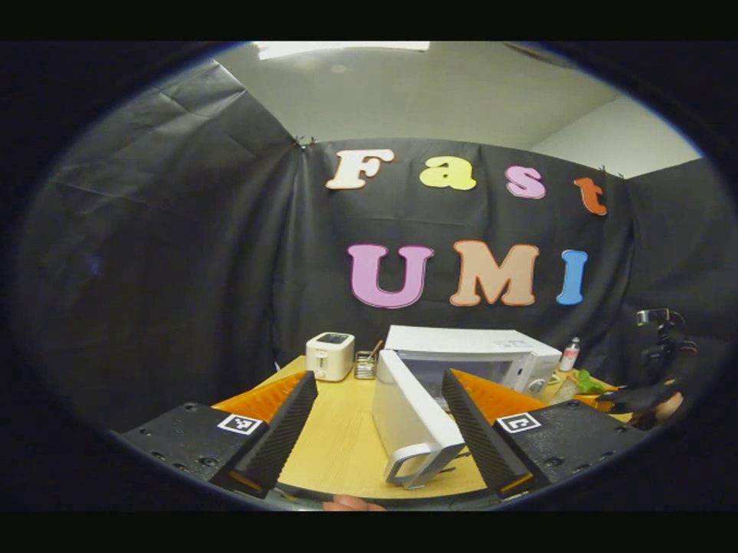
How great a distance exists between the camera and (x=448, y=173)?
0.817 metres

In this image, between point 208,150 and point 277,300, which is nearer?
point 208,150

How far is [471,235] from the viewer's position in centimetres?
81.8

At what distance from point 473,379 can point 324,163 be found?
993 millimetres

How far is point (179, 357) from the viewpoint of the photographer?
52.1 cm

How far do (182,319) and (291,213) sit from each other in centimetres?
59.3

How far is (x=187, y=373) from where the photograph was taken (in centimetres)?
53.9

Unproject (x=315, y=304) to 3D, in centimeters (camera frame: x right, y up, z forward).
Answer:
(-20.2, -11.9, 90.4)

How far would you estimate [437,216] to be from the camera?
832mm

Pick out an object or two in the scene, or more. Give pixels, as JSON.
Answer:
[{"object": "white door handle", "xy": [415, 464]}]

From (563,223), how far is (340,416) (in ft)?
3.609

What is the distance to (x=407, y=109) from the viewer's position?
49.30 inches

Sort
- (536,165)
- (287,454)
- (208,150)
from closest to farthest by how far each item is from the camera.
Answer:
(287,454), (208,150), (536,165)

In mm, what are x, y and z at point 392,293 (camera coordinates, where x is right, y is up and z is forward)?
(83, -70, 863)

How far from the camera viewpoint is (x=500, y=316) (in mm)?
801

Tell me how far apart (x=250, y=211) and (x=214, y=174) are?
0.214 m

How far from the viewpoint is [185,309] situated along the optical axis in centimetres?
56.1

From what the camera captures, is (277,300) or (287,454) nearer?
(287,454)
